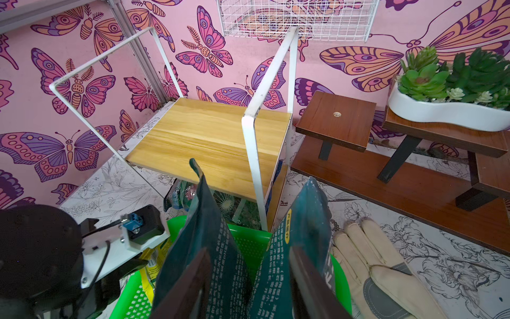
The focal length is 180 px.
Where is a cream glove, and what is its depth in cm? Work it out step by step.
Position in the image: (388, 293)
Edge pixels: (355, 303), (406, 264)
Apparent span = sqrt((406 - 355)^2 + (303 - 264)^2) = 64 px
Physical span ≈ 13.0 cm
Distance = focal length * physical span / apparent span = 180 * 13.0 / 64 = 36.6 cm
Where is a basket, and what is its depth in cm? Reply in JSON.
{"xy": [133, 307], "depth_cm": 31.5}
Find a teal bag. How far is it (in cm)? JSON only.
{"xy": [204, 231], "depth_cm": 15.9}
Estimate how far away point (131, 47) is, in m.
0.706
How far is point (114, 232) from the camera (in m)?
0.197
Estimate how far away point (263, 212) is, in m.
0.286
